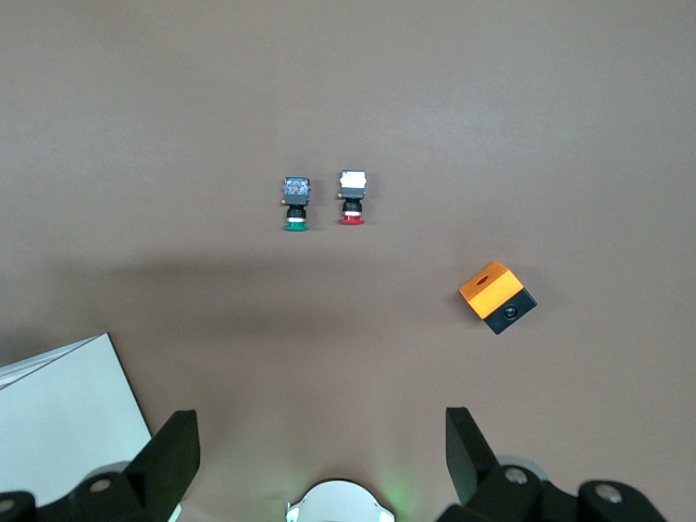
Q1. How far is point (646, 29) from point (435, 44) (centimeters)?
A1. roughly 28.6 cm

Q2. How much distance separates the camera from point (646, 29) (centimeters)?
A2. roughly 57.3 cm

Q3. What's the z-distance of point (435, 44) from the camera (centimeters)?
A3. roughly 59.5 cm

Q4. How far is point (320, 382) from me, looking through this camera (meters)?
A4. roughly 0.708 m

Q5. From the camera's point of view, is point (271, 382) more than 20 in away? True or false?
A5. true

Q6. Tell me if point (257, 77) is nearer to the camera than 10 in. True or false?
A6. false

